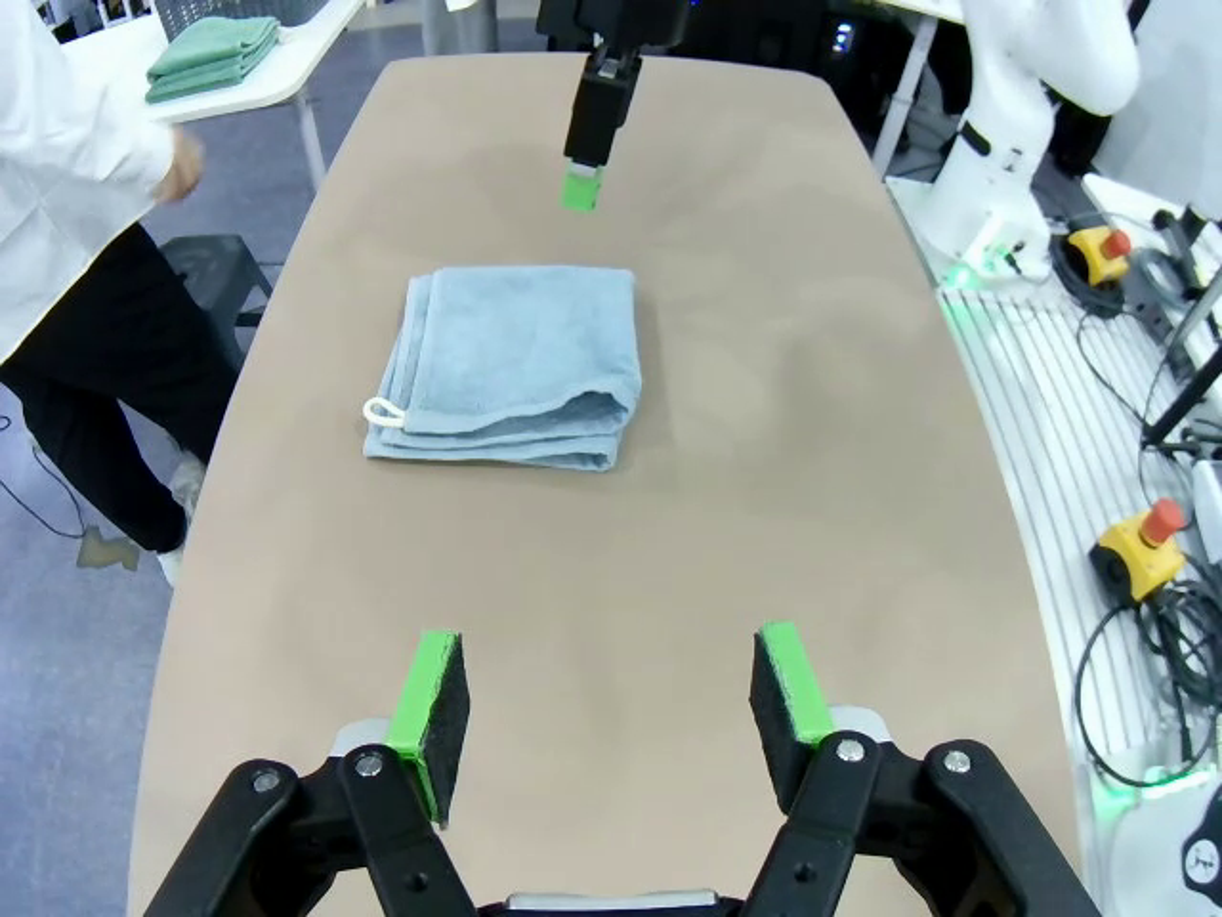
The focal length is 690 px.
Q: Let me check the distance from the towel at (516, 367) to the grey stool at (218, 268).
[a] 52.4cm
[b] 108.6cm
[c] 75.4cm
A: b
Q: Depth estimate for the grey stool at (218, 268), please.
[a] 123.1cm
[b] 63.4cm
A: a
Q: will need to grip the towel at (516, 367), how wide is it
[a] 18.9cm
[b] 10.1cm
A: a
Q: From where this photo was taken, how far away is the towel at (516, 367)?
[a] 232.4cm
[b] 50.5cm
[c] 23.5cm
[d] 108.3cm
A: b
